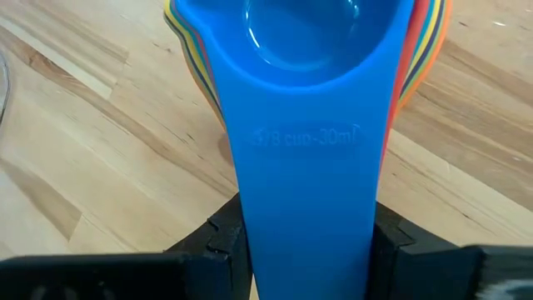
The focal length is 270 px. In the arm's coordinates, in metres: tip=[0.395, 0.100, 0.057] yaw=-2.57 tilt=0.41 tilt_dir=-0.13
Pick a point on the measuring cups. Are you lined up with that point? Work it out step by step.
Measuring cups: at (308, 50)
Spot straight below the gripper: (298, 197)
Error right in the picture ≈ 0.011 m
Error up in the picture ≈ 0.047 m
Picture right, in the arm's axes = (cos(yaw), sin(yaw)) = (cos(-2.57), sin(-2.57)) = (-0.841, -0.541)
Picture up, in the arm's axes = (-sin(yaw), cos(yaw)) = (0.541, -0.841)
Move = error right * picture right + error up * picture up = 0.011 * (-0.841, -0.541) + 0.047 * (0.541, -0.841) = (0.016, -0.045) m
New position = tip + move = (0.395, 0.100) + (0.016, -0.045) = (0.411, 0.055) m
Distance to move = sqrt(0.016^2 + (-0.045)^2) = 0.048 m
Lined up (within 0.02 m)? 0.048 >= 0.02, so no
